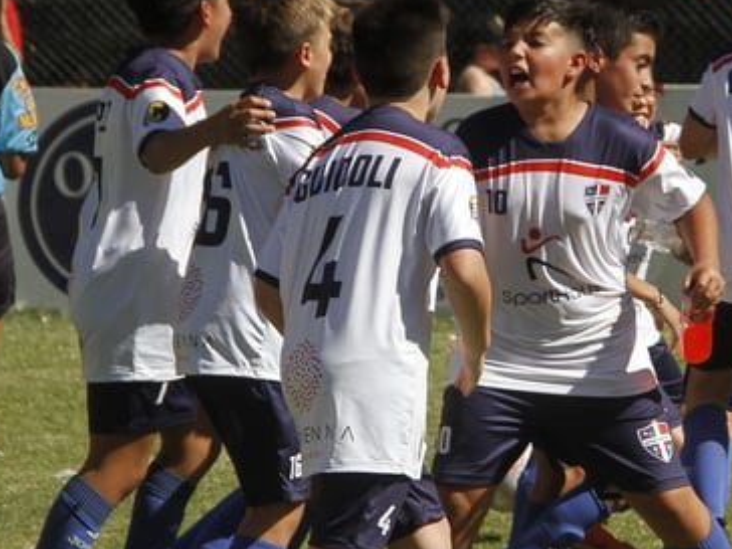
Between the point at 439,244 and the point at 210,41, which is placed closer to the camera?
the point at 439,244

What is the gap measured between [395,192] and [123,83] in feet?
7.93

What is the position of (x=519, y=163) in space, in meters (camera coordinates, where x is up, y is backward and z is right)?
(0.28, -12.76, 0.39)

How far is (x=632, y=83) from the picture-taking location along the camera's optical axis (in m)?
14.8

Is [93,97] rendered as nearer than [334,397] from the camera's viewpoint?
No

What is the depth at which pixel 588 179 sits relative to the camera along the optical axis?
12754 millimetres

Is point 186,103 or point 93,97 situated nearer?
point 186,103

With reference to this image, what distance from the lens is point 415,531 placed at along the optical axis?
37.6ft

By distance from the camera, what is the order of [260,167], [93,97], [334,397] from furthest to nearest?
[93,97] > [260,167] > [334,397]

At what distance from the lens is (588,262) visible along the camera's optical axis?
505 inches

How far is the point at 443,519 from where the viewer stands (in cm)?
1157

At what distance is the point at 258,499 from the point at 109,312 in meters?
1.05

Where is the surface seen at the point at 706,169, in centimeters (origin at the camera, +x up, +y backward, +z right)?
(58, -2762, 188)

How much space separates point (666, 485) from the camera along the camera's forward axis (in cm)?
1300

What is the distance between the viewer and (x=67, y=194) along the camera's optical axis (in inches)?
1186

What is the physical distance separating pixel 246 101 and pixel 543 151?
2.93 feet

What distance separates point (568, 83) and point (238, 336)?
46.0 inches

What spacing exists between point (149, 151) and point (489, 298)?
216 centimetres

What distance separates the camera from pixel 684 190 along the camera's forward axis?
12.8 m

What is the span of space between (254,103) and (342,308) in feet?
3.92

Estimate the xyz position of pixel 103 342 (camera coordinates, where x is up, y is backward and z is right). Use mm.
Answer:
(-189, -13954, -726)

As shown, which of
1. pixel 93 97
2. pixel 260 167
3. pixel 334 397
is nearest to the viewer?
pixel 334 397

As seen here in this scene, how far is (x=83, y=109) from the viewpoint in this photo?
3013 centimetres
